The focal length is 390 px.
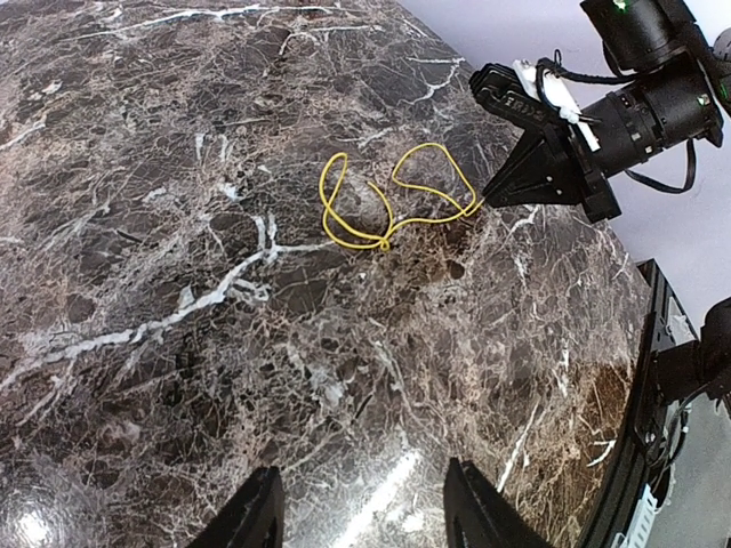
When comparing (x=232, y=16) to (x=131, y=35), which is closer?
(x=131, y=35)

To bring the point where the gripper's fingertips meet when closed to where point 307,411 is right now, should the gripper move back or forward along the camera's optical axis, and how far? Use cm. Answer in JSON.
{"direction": "forward", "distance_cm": 10.8}

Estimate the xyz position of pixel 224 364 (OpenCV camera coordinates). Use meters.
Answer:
(-0.068, 0.046, 0.191)

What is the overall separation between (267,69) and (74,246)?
208 mm

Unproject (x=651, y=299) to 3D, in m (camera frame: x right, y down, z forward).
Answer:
(0.408, 0.033, 0.433)

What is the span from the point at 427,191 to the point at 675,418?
1.354ft

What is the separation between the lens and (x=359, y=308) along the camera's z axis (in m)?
0.239

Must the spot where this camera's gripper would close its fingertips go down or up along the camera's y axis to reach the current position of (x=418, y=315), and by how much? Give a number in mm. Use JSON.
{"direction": "up", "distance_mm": 28}

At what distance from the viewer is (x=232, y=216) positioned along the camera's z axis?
0.743 feet

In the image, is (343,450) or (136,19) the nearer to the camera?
(343,450)

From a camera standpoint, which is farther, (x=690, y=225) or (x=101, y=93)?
(x=690, y=225)

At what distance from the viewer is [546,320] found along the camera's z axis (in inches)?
12.22

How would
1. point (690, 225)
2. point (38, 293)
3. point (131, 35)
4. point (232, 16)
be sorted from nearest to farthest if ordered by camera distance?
point (38, 293)
point (131, 35)
point (232, 16)
point (690, 225)

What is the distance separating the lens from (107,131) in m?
0.209

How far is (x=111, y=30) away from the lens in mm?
239

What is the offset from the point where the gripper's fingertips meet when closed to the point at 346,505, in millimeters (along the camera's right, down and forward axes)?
(-7, 70, 94)

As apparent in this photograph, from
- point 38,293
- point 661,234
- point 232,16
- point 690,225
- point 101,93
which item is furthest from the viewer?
point 661,234

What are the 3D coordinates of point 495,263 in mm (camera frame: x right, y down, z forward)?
(114, -10, 308)

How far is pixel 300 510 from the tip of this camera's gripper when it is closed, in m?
0.112

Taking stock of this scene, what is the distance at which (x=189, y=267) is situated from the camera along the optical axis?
0.666ft

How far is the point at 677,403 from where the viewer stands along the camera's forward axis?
1.176 feet

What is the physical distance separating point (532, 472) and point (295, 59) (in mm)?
388

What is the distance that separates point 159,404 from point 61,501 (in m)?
0.075

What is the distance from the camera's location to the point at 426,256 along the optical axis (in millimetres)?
278

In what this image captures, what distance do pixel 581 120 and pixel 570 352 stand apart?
19.8 centimetres

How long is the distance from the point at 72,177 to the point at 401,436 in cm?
25.2

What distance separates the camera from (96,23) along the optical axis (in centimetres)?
23.5
